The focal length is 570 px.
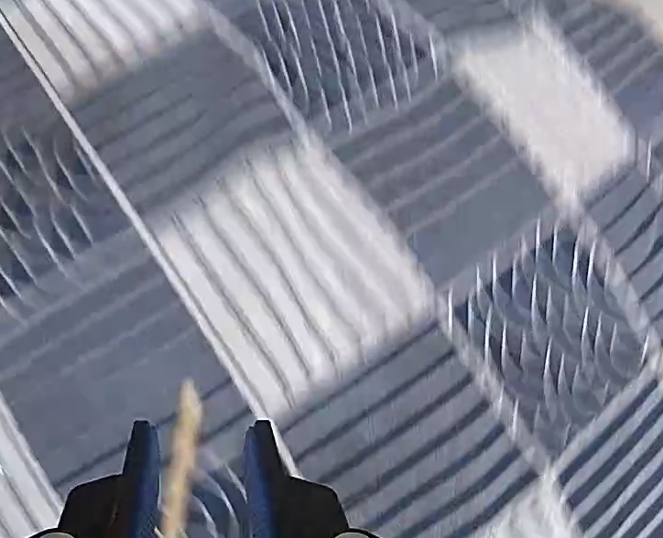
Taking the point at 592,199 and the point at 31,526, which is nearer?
the point at 31,526

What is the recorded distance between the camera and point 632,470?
0.194 metres

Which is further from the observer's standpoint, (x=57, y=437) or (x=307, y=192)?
(x=307, y=192)

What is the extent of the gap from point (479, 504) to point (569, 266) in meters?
0.097

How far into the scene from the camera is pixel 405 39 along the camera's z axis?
0.233m

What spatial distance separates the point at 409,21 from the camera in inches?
9.34

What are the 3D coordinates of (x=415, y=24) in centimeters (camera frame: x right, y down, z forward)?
(4.2, -10.9, 23.7)

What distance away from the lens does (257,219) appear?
199 millimetres

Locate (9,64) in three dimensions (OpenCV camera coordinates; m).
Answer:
(-0.135, -0.094, 0.206)

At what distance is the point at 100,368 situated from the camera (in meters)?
0.174

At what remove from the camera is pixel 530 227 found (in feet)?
0.708

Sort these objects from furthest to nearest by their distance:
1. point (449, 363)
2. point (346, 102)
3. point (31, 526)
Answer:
1. point (346, 102)
2. point (449, 363)
3. point (31, 526)

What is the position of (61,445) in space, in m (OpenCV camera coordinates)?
(-0.087, 0.059, 0.164)

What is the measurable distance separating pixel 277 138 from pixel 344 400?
0.099 meters

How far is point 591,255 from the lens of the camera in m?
0.217

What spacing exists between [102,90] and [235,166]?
66 millimetres

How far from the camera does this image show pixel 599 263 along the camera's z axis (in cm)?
21.7

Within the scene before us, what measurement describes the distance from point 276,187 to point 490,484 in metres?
0.131

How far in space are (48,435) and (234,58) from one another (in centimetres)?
16.3

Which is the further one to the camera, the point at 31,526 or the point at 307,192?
the point at 307,192

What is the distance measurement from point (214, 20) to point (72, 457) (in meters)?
0.185

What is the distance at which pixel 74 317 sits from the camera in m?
0.178

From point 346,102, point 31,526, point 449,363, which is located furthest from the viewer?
point 346,102
